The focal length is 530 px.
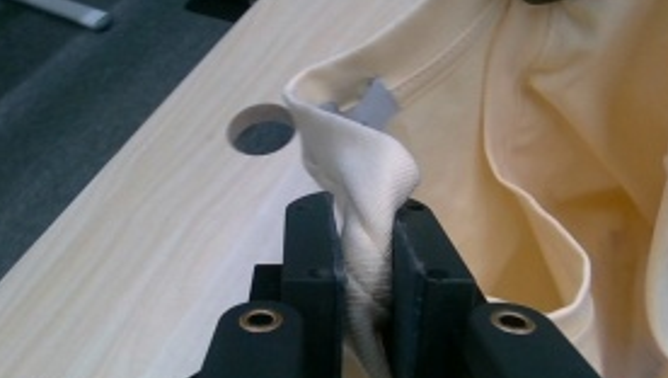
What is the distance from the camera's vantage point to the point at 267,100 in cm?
39.1

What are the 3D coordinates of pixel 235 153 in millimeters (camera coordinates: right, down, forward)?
(-68, -24, 362)

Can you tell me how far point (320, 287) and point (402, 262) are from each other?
0.016 metres

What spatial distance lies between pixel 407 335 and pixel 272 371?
0.027m

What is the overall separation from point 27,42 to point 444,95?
6.201 feet

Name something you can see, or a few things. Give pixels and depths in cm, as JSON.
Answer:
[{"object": "cloth", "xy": [369, 216], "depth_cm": 10.0}]

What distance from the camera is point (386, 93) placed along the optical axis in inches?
7.15

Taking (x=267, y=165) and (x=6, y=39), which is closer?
(x=267, y=165)

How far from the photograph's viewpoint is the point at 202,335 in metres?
0.285

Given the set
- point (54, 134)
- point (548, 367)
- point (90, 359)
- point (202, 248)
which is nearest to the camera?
point (548, 367)

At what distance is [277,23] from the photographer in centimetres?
44.5

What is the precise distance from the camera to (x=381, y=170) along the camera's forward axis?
4.30 inches

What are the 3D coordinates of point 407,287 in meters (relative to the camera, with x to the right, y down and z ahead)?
(0.011, 0.015, 0.082)

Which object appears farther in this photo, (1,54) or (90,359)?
(1,54)

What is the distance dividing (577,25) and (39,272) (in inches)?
12.47

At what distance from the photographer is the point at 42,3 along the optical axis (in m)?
1.739

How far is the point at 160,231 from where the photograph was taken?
0.328 m

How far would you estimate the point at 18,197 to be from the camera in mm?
1321
